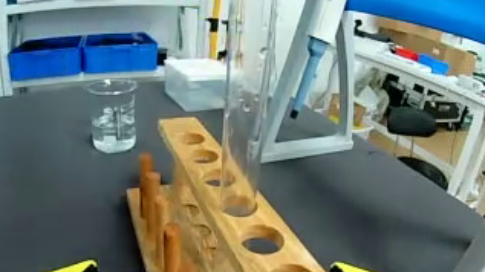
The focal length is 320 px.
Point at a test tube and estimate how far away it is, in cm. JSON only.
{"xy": [251, 22], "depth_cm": 13.2}
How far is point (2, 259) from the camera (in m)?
0.220
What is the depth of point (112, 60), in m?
1.625
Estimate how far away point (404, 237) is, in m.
0.280
